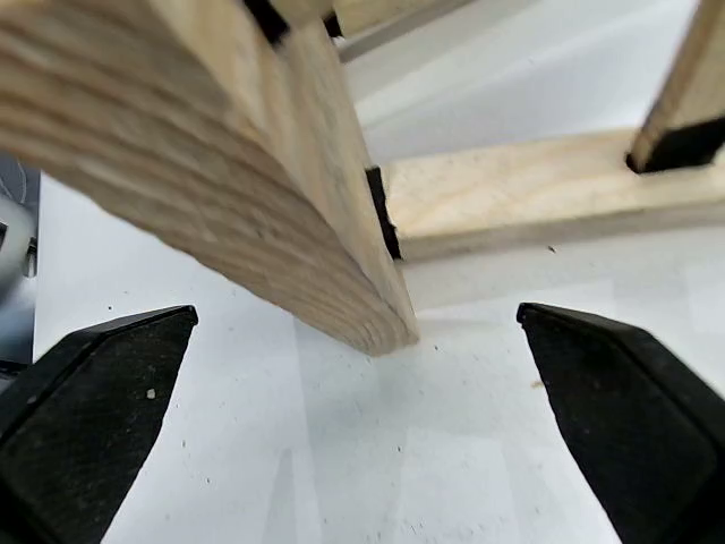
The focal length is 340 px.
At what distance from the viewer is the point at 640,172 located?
0.122m

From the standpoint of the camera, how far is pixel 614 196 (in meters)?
0.123

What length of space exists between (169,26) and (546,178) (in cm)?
12.9

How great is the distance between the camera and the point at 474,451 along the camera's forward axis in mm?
132

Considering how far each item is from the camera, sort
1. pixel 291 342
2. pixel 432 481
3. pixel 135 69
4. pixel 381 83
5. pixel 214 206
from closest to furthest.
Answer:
pixel 135 69, pixel 214 206, pixel 432 481, pixel 291 342, pixel 381 83

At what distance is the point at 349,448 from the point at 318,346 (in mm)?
46

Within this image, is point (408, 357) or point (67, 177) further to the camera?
point (408, 357)

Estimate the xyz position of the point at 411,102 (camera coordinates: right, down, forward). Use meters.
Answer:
(0.030, -0.109, 0.196)

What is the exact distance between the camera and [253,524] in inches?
5.71

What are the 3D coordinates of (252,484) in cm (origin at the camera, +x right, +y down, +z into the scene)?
(-4.6, 8.3, 15.0)

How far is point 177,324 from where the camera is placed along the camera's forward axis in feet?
0.293

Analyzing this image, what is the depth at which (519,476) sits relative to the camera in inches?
4.98

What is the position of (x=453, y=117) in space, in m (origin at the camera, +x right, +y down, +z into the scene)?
(0.051, -0.095, 0.184)

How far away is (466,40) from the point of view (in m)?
0.199

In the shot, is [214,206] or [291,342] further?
[291,342]

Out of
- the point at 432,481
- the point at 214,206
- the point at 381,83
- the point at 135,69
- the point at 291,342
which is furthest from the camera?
the point at 381,83

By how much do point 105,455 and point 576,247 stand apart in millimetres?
171

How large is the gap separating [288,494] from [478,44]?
0.824 feet

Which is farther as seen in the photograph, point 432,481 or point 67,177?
point 432,481

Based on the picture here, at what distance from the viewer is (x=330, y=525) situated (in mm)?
137

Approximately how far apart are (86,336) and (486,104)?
0.645 feet

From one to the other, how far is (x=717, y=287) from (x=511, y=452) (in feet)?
0.340

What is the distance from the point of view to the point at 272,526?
0.143m
